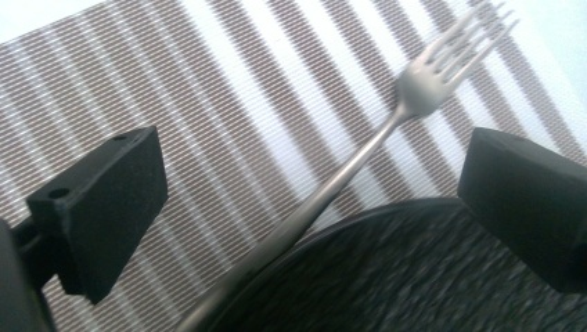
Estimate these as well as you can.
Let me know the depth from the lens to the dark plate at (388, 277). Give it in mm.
Approximately 111 mm.
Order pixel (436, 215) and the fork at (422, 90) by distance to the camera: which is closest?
Pixel (436, 215) is the nearer one.
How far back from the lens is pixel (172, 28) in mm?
Roughly 126 mm from the viewpoint.
